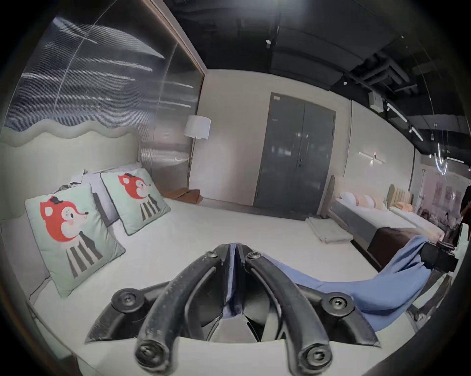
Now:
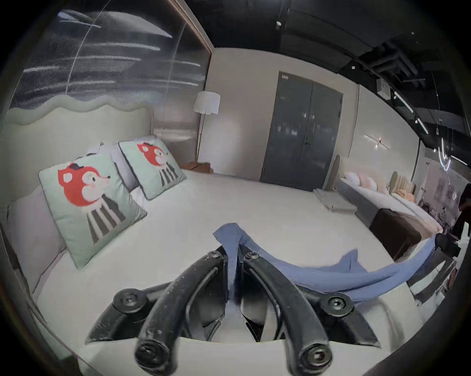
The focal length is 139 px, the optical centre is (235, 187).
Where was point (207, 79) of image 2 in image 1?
[200, 100]
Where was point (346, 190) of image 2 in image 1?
[343, 211]
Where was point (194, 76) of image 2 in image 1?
[186, 98]
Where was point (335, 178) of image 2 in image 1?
[331, 199]
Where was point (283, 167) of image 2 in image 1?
[277, 190]
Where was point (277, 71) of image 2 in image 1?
[269, 92]
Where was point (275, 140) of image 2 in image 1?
[268, 163]
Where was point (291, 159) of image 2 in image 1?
[285, 182]
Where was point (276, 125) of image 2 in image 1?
[269, 146]
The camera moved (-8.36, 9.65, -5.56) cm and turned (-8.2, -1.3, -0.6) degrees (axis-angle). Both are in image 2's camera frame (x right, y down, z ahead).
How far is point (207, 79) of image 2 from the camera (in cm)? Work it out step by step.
In image 1: (200, 100)
Lens distortion: too large to triangulate
Depth by eye ~ 218.5 cm
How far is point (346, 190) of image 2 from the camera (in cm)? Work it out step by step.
In image 1: (343, 211)
Lens distortion: too large to triangulate
Depth by eye ~ 201.9 cm
